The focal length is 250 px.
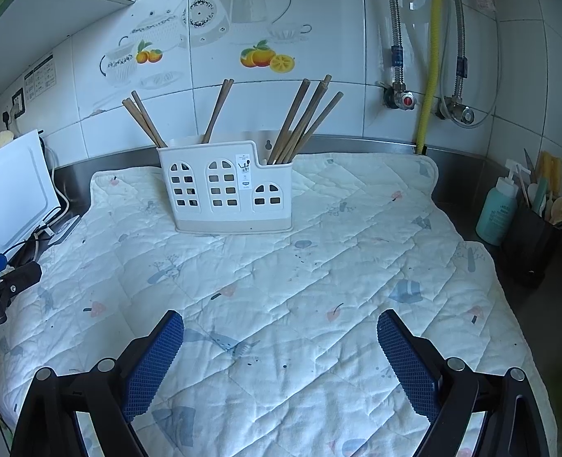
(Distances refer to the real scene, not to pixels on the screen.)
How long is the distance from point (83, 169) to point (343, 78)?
25.57 inches

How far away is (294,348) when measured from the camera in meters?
0.218

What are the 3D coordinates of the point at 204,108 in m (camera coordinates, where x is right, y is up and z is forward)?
(-0.150, 0.239, 0.448)

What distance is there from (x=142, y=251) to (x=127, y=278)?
6.1 cm

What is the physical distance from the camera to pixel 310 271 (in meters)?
0.308

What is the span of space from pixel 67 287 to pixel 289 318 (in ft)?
1.092

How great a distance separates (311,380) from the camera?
190 mm

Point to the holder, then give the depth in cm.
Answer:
(230, 187), 34.5 cm

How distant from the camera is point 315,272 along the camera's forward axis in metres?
0.306

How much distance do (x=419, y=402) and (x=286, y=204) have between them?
32.3 centimetres

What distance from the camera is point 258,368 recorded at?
201 millimetres

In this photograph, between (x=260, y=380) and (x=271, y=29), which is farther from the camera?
(x=271, y=29)

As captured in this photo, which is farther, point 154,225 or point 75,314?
point 154,225

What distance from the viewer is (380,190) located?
474 millimetres

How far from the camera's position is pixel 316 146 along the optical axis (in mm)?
459

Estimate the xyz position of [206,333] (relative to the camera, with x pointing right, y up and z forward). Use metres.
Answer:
(-0.076, -0.106, 0.234)

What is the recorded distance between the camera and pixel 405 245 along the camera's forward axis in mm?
345

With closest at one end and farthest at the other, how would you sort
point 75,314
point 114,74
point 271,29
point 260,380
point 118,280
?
point 260,380 < point 75,314 < point 118,280 < point 271,29 < point 114,74
